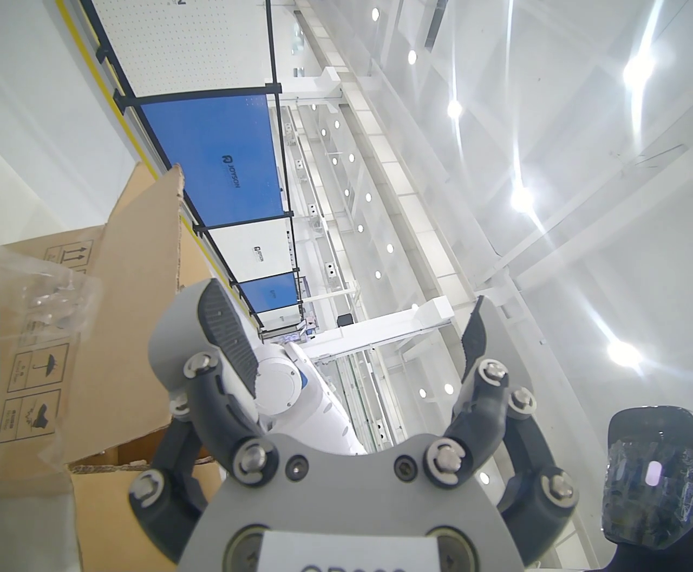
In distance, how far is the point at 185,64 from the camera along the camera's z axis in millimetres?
1647

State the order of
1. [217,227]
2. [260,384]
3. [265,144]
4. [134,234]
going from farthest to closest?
[217,227] > [265,144] > [260,384] > [134,234]

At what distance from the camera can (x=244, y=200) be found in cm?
281.8

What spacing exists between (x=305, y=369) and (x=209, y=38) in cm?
228.0

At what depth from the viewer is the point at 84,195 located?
1302mm

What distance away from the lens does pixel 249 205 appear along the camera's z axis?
9.478 feet

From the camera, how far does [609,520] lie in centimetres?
30.4

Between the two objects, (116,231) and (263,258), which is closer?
(116,231)

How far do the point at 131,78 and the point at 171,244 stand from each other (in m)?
2.420

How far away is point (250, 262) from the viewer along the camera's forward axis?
380.2cm

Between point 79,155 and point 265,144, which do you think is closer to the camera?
point 79,155

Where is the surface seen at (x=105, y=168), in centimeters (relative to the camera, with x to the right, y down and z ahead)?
(-154.7, -73.2, 150.7)

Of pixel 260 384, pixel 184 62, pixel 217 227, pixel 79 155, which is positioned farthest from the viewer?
pixel 217 227

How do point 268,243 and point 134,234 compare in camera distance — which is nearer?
point 134,234

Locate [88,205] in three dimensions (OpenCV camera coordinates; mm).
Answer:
(-1448, -438, 1320)

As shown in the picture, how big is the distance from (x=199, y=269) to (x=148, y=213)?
0.311m

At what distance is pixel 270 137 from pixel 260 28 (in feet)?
2.578

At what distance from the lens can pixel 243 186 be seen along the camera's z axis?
2.642 metres

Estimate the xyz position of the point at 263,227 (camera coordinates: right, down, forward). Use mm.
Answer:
(-1141, -744, 3272)

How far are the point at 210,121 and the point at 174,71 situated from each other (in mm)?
394

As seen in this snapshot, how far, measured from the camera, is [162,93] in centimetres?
175.5

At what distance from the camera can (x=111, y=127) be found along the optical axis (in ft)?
5.271

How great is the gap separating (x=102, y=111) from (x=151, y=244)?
2.255 meters
